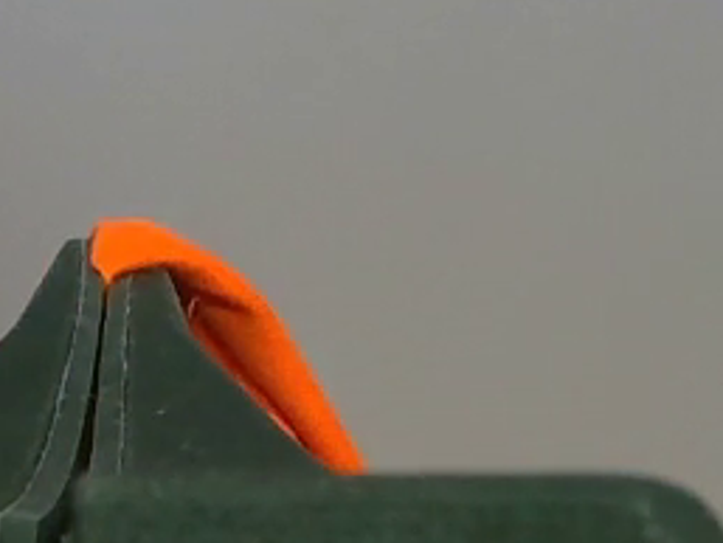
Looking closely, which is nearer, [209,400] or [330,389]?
[209,400]

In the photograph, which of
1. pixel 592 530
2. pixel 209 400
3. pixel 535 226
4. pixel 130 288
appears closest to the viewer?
pixel 592 530

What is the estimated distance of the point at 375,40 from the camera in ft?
1.521

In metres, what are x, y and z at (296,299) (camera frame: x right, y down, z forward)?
(-0.033, 0.013, 0.556)

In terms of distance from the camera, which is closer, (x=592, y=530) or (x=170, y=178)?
(x=592, y=530)

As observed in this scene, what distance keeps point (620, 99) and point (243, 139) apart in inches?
6.41

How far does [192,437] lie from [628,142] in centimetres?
41.3

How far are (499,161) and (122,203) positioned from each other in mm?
185

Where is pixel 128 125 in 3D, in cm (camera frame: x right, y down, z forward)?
(-11.0, -6.9, 51.1)

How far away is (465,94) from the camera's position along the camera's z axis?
471mm

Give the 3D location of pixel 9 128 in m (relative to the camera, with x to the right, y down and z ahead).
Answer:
(-0.174, -0.070, 0.526)

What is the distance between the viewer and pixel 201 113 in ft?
1.641

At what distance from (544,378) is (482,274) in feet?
0.212

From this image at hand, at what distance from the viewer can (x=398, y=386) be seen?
577 millimetres

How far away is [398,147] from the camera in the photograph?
49.2cm

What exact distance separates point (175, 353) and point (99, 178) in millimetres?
450

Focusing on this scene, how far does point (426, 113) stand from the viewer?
0.480m

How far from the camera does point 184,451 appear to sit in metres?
0.081

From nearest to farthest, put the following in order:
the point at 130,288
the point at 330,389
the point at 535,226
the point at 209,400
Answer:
the point at 209,400 < the point at 130,288 < the point at 535,226 < the point at 330,389

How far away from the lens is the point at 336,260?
53.6cm

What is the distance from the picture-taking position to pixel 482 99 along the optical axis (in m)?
0.472

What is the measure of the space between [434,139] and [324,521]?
0.458 m

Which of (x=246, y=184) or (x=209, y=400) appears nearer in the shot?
(x=209, y=400)
